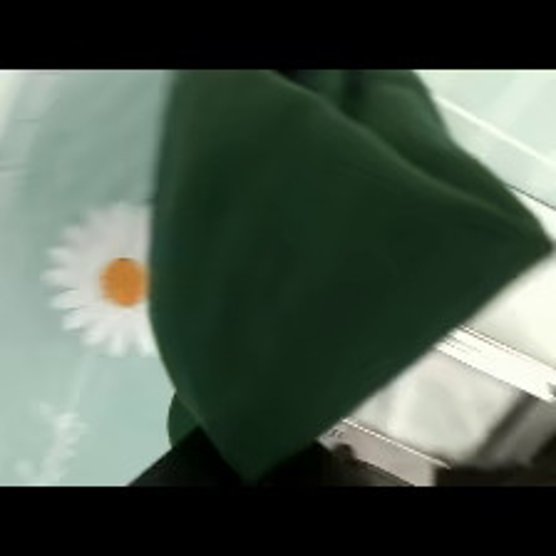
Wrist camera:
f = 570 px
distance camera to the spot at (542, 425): 46.4cm
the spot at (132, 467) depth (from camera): 51.6cm
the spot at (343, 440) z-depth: 48.7cm
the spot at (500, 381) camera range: 45.6cm
